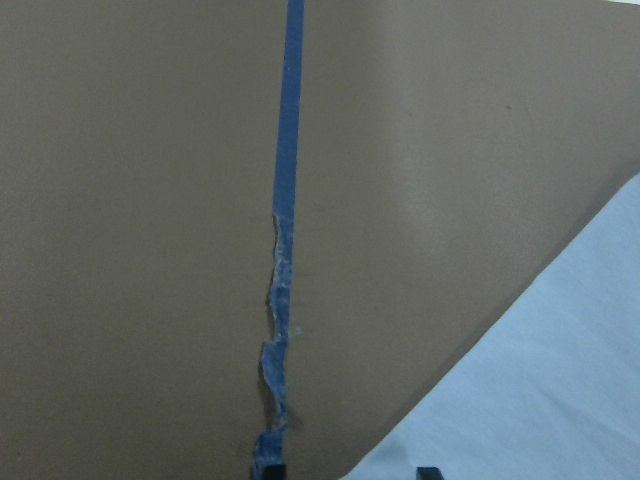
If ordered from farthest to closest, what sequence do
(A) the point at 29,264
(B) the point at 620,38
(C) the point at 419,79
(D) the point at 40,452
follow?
1. (B) the point at 620,38
2. (C) the point at 419,79
3. (A) the point at 29,264
4. (D) the point at 40,452

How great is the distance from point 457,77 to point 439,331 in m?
0.154

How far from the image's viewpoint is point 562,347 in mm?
191

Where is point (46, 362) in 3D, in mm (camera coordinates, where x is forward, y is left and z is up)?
(166, 98, -43)

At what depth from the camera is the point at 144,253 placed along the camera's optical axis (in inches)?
7.50

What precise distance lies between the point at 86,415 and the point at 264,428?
0.061 meters

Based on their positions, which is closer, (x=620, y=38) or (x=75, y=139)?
(x=75, y=139)

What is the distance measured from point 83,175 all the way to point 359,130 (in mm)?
131

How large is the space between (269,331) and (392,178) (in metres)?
0.096

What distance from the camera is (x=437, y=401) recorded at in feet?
0.572

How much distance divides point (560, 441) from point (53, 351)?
0.189 m

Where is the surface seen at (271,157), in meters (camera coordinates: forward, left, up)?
(0.222, 0.023, 0.041)

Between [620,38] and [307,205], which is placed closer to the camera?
[307,205]

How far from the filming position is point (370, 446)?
0.165 m

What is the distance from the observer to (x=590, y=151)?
0.249m

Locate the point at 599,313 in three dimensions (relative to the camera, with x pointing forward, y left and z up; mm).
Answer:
(201, -121, -31)

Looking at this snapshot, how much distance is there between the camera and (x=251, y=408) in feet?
0.545

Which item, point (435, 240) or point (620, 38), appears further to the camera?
point (620, 38)

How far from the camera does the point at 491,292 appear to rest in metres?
0.200

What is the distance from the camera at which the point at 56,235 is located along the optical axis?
0.623 ft

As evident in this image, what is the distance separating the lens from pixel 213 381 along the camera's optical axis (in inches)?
6.66

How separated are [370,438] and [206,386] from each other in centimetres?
6.2

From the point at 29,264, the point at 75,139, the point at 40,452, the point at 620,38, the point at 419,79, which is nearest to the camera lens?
the point at 40,452
